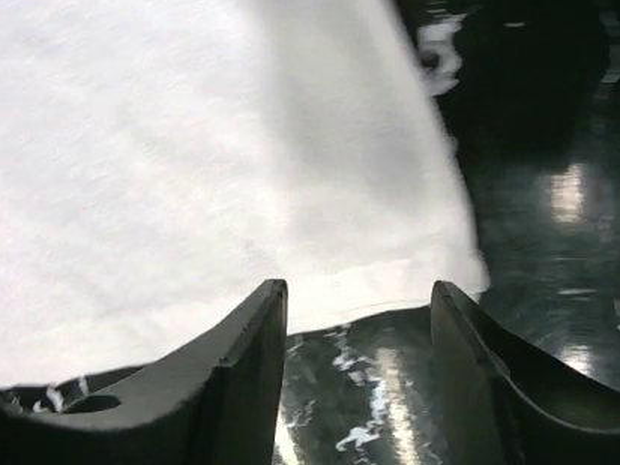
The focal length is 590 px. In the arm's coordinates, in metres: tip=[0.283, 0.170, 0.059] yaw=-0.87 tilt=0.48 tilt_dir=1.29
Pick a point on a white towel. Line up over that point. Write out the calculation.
White towel: at (153, 101)
Where the gripper would land: (401, 211)
Gap right in the picture ≈ -0.084 m
Gap up in the picture ≈ 0.032 m
Picture right, in the arm's axes = (cos(yaw), sin(yaw)) = (cos(-0.87), sin(-0.87)) = (0.645, -0.764)
Picture up, in the arm's axes = (-sin(yaw), cos(yaw)) = (0.764, 0.645)
Move = gap right × picture right + gap up × picture up = -0.084 × (0.645, -0.764) + 0.032 × (0.764, 0.645) = (-0.030, 0.085) m
New position = tip + move = (0.283, 0.170) + (-0.030, 0.085) = (0.253, 0.255) m
Length of the move = √((-0.030)² + 0.085²) = 0.090 m
Lined up before the move (within 0.02 m)? 0.090 ≥ 0.02, so no
